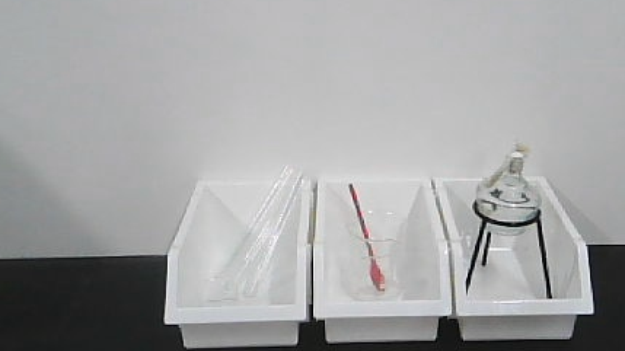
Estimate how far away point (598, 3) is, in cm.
90.3
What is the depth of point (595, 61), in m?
0.932
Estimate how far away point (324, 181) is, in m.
0.974
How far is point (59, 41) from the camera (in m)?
0.893
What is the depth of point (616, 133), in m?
0.973
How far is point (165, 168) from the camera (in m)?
0.958
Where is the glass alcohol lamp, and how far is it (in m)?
(503, 211), 0.861 m
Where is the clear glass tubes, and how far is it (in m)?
(267, 233), 0.966 m
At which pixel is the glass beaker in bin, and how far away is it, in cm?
(373, 261), 92.3 cm
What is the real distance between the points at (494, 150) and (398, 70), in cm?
17.2
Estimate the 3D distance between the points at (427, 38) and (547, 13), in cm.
15.3
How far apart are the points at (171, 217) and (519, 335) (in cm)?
49.4
